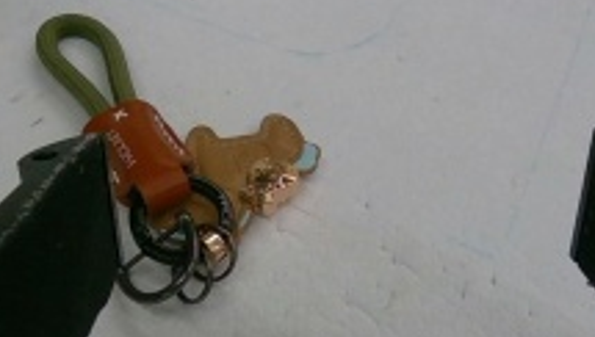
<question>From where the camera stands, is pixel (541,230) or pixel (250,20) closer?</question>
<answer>Pixel (541,230) is closer to the camera.</answer>
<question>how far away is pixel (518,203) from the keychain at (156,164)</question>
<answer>My estimate is 11.0 cm.</answer>
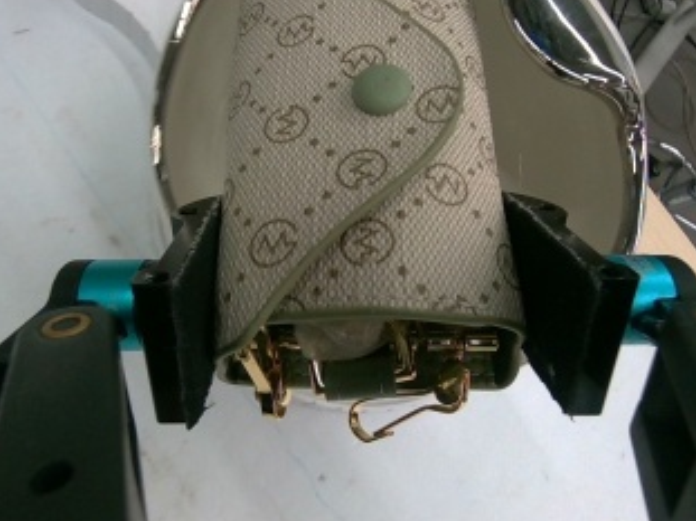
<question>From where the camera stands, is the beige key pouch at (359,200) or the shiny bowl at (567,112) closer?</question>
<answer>The beige key pouch is closer to the camera.</answer>
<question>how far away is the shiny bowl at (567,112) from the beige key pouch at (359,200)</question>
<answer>My estimate is 6.7 cm.</answer>
